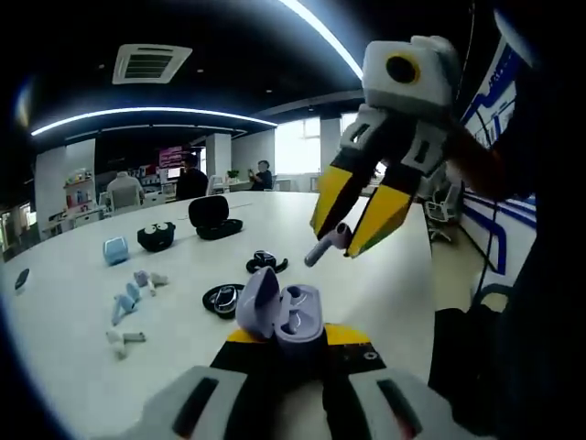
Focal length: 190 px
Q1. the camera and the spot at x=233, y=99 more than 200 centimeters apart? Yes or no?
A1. yes

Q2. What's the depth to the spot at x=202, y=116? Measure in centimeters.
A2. roughly 403.9 centimeters

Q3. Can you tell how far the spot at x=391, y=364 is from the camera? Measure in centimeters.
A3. roughly 8.6 centimeters

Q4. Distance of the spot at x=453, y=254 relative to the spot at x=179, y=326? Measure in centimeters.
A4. roughly 260.3 centimeters

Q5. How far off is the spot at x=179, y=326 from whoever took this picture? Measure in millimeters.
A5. roughly 115 millimeters

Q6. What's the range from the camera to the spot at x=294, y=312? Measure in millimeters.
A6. roughly 89 millimeters

